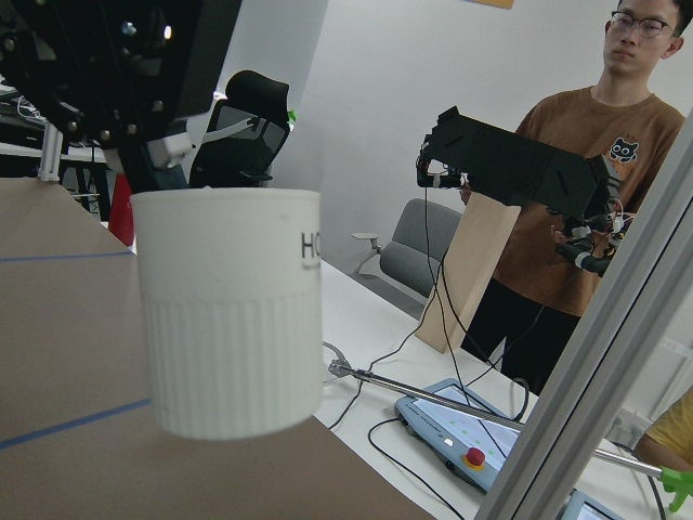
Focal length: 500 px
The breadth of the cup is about 80 mm.
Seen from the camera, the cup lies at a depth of 209 mm.
